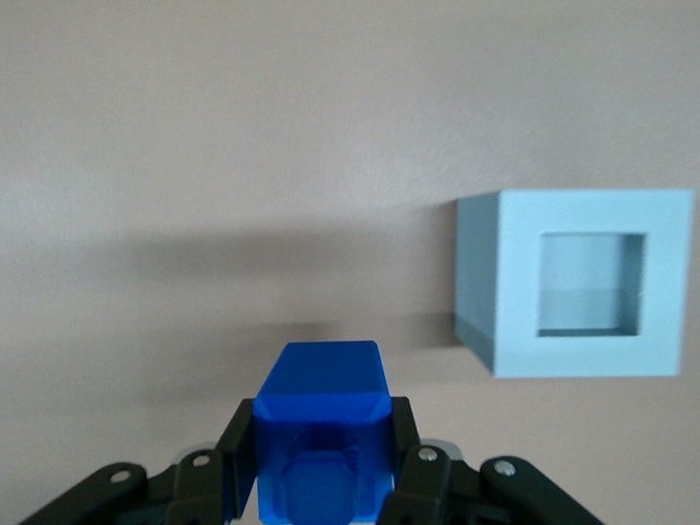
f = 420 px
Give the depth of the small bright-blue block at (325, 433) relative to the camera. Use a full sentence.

The z-distance from the camera to the small bright-blue block at (325, 433) is 0.137 metres.

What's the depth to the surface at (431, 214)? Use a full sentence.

The image puts the surface at (431, 214) at a depth of 0.273 metres.

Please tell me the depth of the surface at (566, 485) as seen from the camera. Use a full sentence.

From the viewpoint of this photo, the surface at (566, 485) is 0.294 metres away.

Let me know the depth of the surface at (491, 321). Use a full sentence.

Looking through the camera, the surface at (491, 321) is about 0.207 metres away.

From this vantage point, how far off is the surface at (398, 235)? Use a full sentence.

The estimated depth of the surface at (398, 235) from the camera is 0.274 metres.

